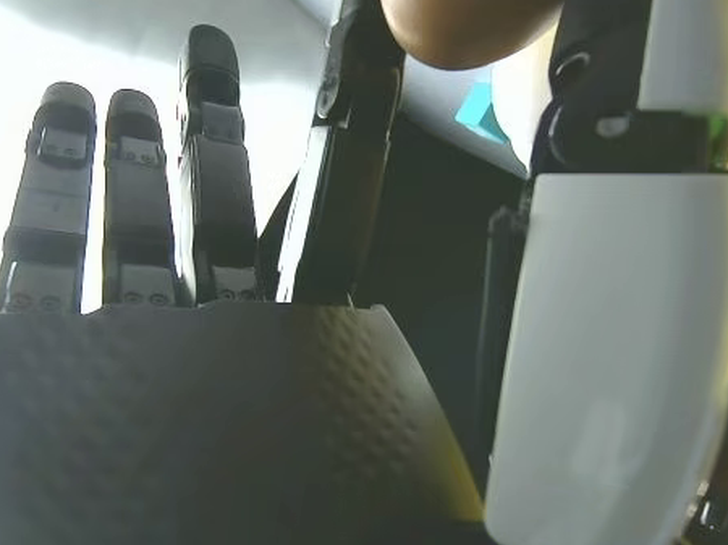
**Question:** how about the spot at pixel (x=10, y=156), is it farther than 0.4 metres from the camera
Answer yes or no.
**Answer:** No

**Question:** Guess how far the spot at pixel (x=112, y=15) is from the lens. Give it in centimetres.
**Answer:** Approximately 27.5 centimetres

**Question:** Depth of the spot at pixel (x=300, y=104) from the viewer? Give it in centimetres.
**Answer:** Approximately 44.0 centimetres

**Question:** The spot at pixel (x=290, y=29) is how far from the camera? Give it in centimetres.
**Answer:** Approximately 38.7 centimetres

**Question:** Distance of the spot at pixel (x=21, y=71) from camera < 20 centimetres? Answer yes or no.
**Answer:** No

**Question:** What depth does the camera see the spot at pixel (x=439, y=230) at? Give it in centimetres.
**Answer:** Approximately 64.4 centimetres

